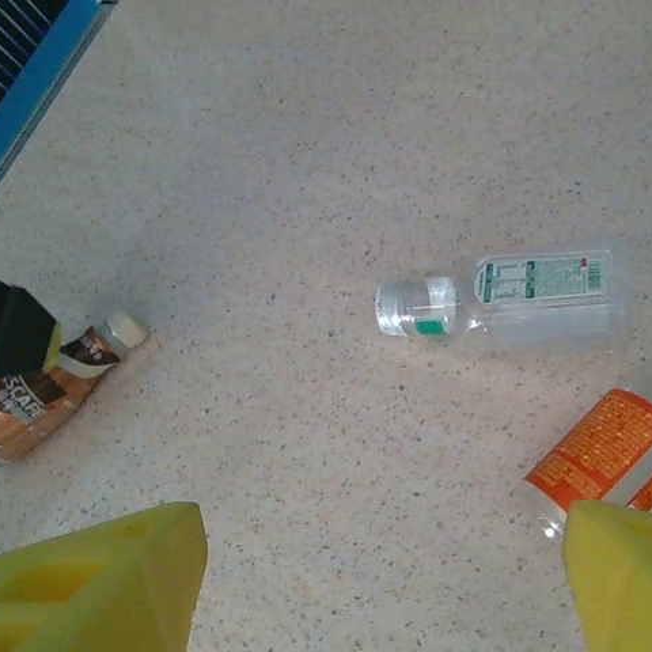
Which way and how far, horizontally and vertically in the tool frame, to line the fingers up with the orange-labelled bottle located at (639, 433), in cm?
13.6 cm to the right; 9.9 cm down
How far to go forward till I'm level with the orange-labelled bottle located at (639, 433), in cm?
~15.8 cm
